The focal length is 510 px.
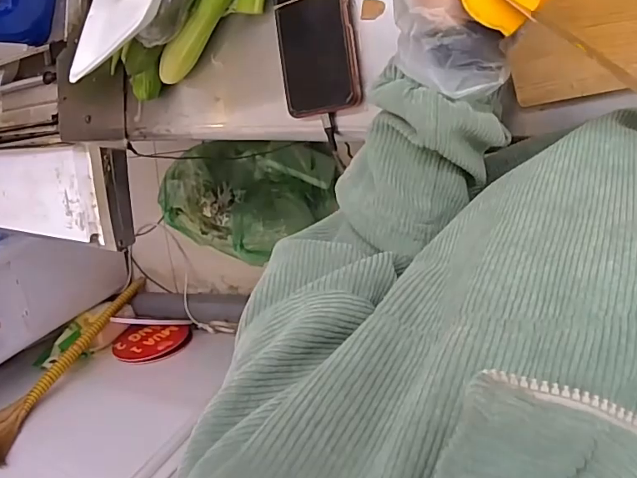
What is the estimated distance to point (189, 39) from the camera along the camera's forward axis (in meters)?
0.51

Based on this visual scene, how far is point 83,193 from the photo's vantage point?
0.61 meters

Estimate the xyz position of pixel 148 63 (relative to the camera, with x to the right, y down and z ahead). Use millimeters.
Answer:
(-196, -188, 521)

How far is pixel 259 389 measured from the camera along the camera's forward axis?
9.30 inches

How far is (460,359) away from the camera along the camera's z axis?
197mm

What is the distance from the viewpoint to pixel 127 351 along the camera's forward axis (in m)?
1.72

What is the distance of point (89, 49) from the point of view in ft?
1.59

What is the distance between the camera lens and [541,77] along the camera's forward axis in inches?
15.26

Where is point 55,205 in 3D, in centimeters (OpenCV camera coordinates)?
(-37.1, -4.8, 64.4)

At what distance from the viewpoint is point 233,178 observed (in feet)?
4.58

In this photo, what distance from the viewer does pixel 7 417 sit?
1.31 metres

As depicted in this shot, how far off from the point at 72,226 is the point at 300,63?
379mm

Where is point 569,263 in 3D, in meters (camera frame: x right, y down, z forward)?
(0.112, 0.010, 0.210)
